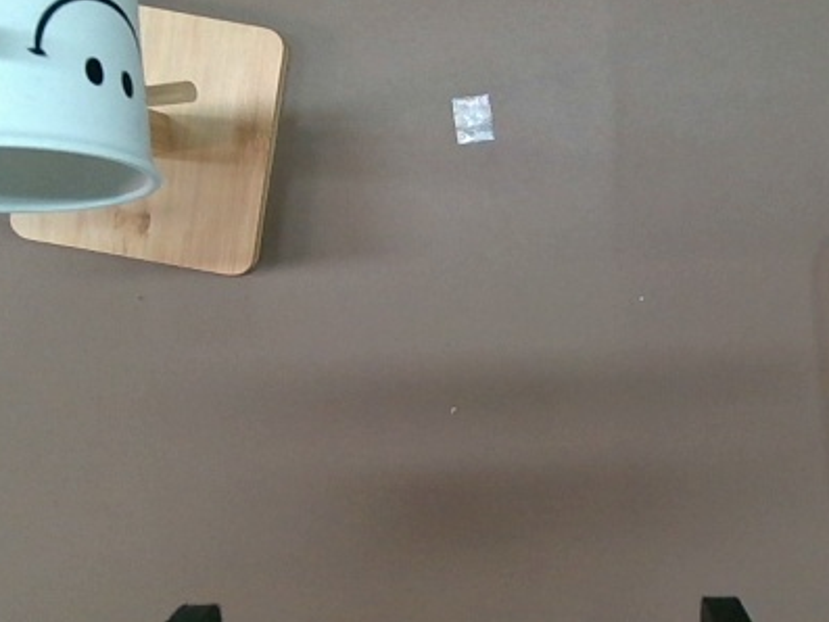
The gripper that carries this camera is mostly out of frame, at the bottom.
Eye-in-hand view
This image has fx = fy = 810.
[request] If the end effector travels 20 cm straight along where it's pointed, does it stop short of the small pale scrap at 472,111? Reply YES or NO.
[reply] YES
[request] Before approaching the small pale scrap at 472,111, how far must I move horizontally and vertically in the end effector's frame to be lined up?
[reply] left 2.0 cm, then up 16.1 cm
